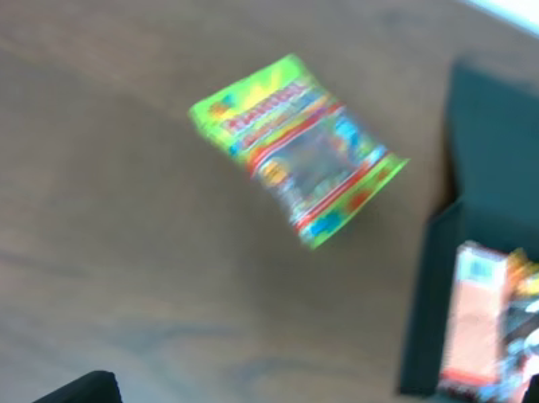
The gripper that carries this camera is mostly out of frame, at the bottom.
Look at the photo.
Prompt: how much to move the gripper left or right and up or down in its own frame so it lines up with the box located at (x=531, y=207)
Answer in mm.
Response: Right 208 mm, down 84 mm

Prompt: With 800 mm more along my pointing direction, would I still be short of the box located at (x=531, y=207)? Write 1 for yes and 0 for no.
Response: 0

